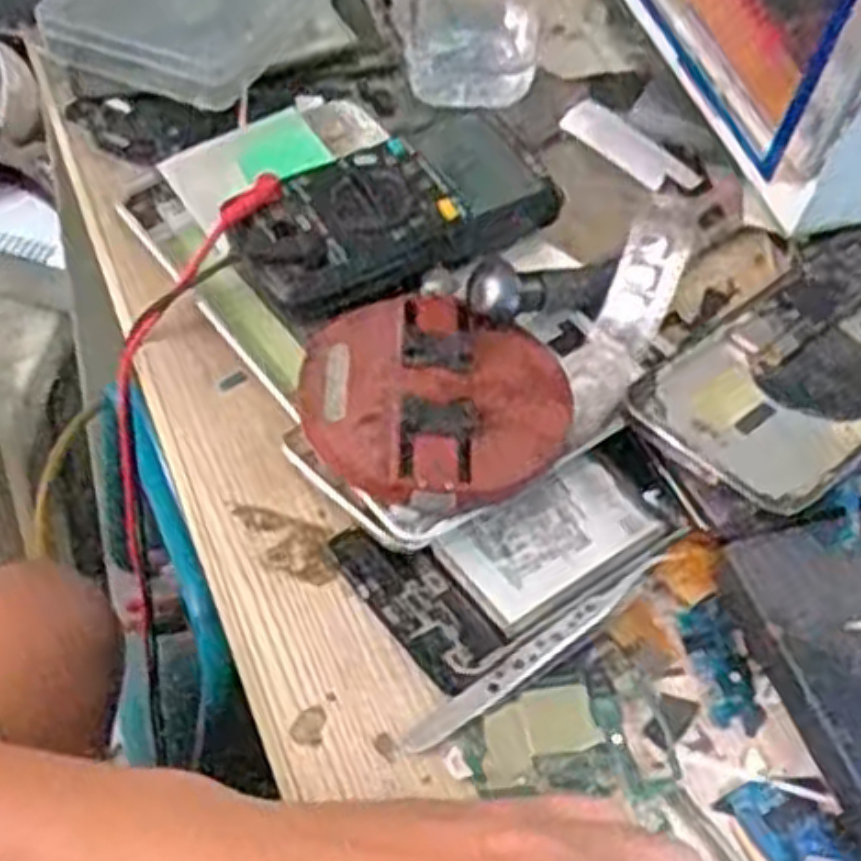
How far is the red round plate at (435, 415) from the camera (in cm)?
43.9
